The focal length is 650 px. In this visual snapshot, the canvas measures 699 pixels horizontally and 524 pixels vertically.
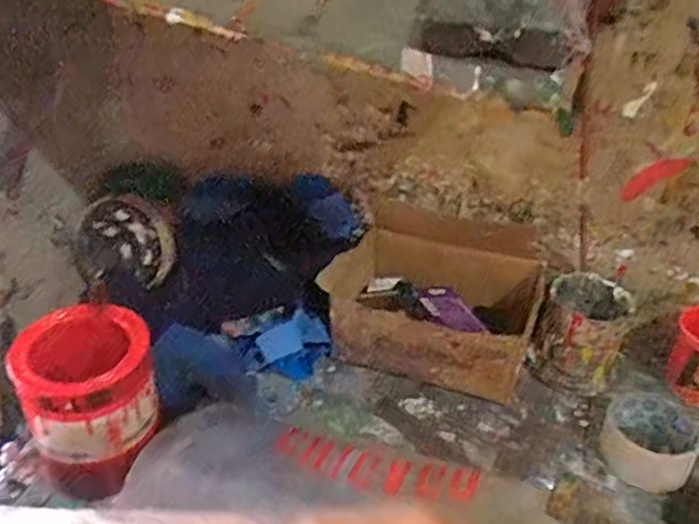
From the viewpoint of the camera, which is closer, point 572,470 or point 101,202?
point 572,470

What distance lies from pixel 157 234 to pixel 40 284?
0.508ft

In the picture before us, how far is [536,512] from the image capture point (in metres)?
0.574

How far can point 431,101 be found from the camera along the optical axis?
654mm

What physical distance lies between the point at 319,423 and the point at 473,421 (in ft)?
0.515

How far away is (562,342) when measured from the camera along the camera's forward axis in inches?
26.99

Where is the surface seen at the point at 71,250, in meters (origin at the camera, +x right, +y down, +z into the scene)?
(-0.342, -0.014, 0.806)

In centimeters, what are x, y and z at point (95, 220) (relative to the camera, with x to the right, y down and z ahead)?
(-31.2, -5.1, 80.3)

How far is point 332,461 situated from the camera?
1.730 ft

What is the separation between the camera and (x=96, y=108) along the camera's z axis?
752mm

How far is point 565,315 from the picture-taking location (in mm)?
671

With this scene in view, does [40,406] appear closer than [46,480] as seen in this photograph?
Yes

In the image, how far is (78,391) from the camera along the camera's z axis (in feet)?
1.720

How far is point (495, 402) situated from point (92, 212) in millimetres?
523

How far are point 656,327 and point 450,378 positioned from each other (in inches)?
8.74

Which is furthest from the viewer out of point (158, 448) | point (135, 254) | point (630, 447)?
point (135, 254)

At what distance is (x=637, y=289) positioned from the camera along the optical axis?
2.314ft

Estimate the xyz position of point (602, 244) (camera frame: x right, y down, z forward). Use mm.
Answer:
(273, -18, 708)

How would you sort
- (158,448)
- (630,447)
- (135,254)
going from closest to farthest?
(158,448) → (630,447) → (135,254)

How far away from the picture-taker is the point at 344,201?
802mm

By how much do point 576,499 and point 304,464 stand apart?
25.1 centimetres

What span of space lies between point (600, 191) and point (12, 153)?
0.618 metres
